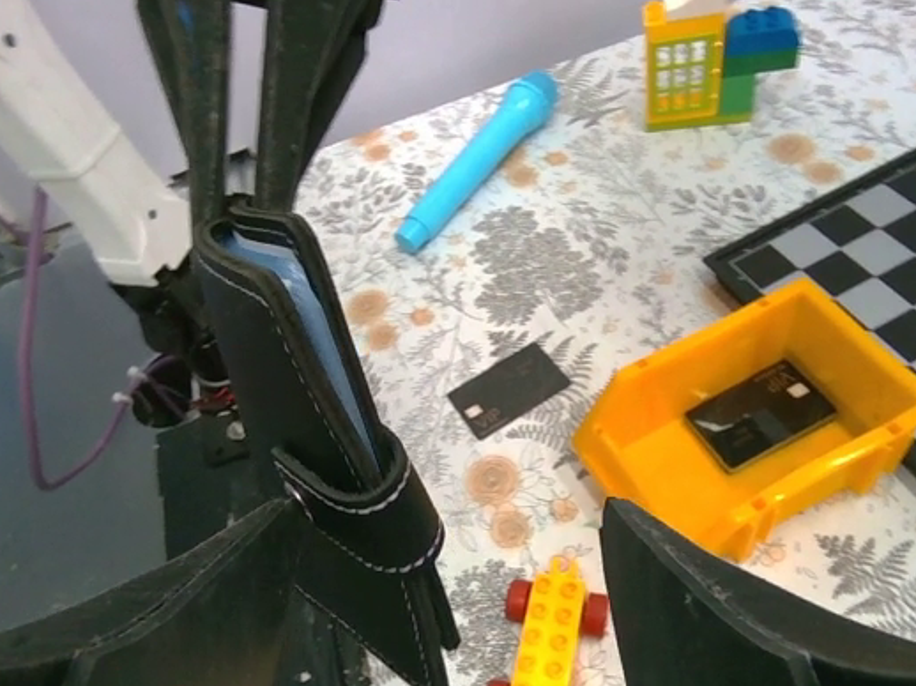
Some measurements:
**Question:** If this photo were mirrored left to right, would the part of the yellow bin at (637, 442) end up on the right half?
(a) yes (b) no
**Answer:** (b) no

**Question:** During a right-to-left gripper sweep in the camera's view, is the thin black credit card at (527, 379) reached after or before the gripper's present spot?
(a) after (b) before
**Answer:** (b) before

